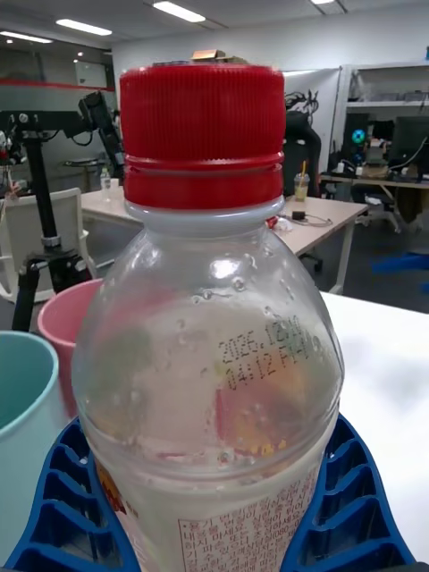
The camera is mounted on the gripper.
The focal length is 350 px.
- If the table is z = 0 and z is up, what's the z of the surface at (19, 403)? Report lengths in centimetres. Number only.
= 15.7
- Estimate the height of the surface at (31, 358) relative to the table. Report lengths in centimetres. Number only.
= 21.7
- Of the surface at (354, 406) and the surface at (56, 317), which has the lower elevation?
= surface at (354, 406)
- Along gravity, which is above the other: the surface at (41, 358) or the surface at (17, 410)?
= surface at (41, 358)
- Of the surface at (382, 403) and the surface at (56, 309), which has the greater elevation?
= surface at (56, 309)
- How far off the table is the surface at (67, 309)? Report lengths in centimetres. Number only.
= 22.5
